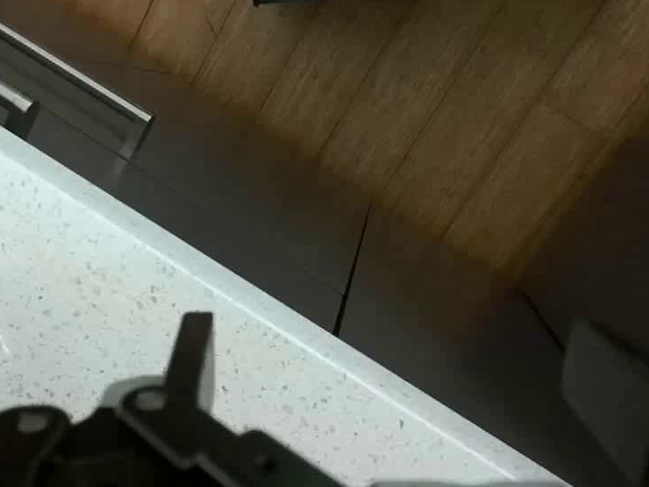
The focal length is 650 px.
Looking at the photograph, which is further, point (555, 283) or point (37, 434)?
point (555, 283)

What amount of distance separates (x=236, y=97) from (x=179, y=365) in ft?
3.86

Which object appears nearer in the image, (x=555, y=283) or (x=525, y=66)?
(x=555, y=283)

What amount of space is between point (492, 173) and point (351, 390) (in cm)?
96.3

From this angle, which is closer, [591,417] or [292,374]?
[591,417]

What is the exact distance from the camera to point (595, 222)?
1.11m

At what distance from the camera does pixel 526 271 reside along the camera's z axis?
1252 mm

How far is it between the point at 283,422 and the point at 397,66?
97.2 centimetres

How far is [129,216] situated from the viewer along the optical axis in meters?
0.35

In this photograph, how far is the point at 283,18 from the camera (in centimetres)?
121.9

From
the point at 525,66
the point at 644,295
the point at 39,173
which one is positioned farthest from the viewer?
the point at 525,66

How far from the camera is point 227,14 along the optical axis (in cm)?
122.6

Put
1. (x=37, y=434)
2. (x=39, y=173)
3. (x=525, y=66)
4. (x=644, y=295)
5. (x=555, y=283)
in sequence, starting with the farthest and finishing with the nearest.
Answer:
(x=525, y=66)
(x=555, y=283)
(x=644, y=295)
(x=39, y=173)
(x=37, y=434)

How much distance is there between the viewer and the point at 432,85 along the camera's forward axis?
1.22 m

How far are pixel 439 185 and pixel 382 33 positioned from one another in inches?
11.56

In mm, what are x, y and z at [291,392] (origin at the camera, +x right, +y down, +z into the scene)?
(-18, 80, 349)

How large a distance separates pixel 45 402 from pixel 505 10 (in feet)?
3.52

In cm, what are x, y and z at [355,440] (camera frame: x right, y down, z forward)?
(1.6, 10.6, 35.0)

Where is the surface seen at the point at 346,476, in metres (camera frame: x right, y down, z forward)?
(0.012, 0.127, 0.355)

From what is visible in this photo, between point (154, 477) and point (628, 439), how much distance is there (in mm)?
94

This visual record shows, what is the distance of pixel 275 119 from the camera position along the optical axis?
1256mm

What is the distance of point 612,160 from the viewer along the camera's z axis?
47.70 inches

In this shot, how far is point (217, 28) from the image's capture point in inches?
48.52
